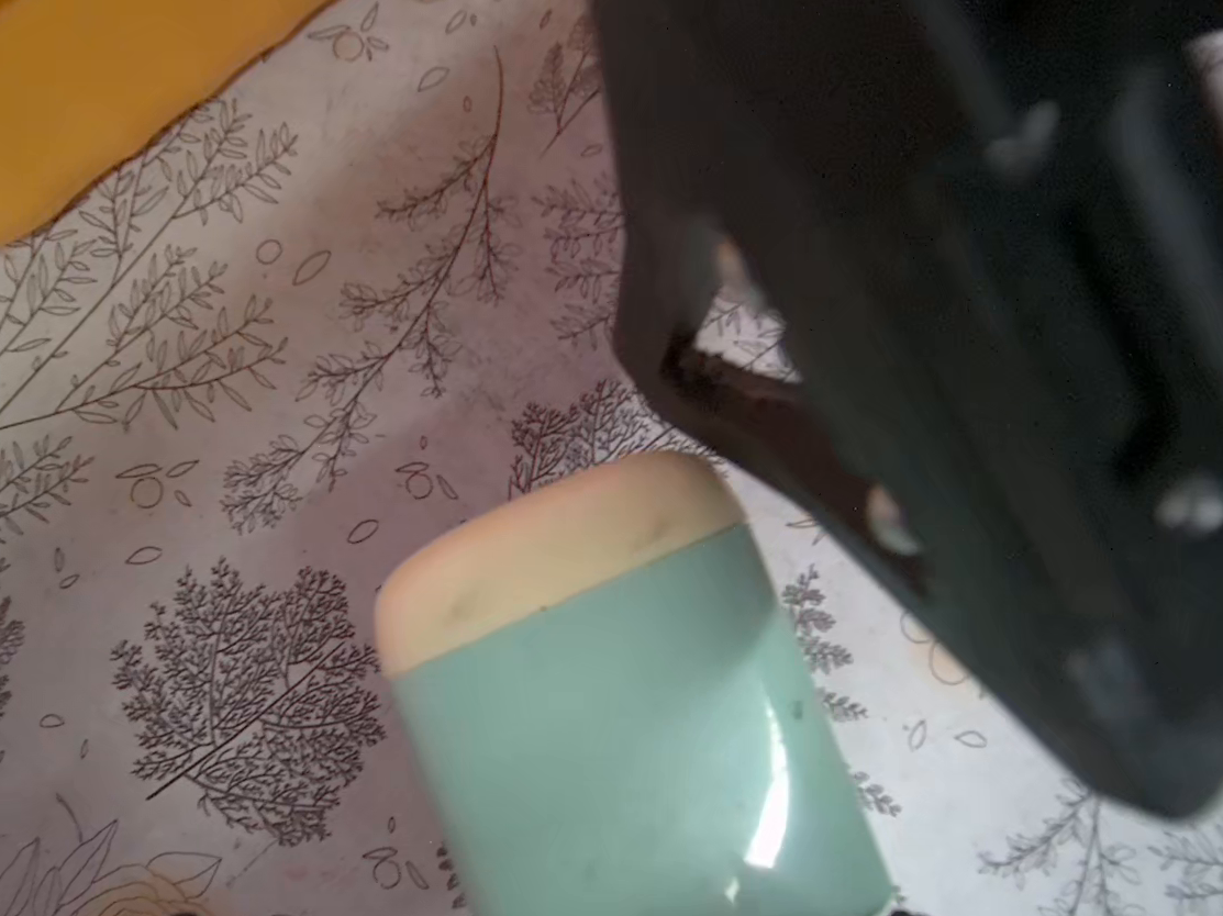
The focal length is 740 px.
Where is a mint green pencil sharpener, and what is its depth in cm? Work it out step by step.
Pixel: (637, 780)
Edges: (462, 878), (834, 741)
Size in the image = √((834 - 462)² + (878 - 741)²) = 396 px
Actual size ≈ 4.9 cm
Depth = focal length × actual size / size in the image = 740 × 4.9 / 396 = 9.2 cm
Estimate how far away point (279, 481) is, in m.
0.171
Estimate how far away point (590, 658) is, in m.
0.090
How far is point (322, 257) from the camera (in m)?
0.177
